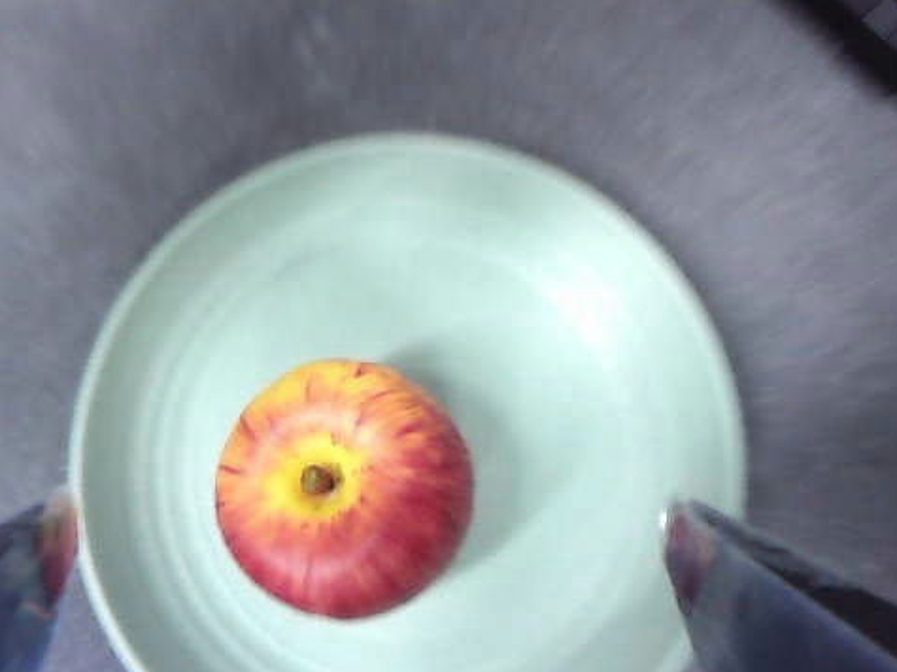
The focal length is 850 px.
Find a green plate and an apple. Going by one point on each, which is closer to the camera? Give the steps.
Green plate: at (459, 263), depth: about 28.1 cm
Apple: at (346, 478), depth: about 20.8 cm
Depths: 20.8 < 28.1
Closer: apple
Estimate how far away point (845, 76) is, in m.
0.290
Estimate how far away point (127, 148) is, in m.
0.303
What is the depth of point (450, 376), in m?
0.278
